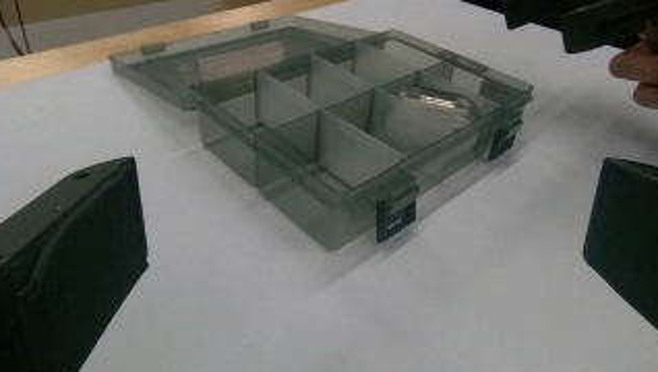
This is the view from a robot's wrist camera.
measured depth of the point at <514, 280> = 0.229 metres
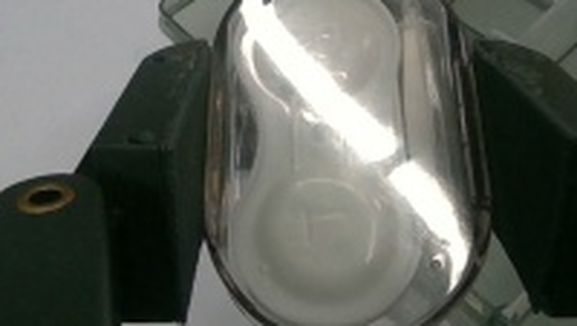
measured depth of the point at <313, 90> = 0.088 metres
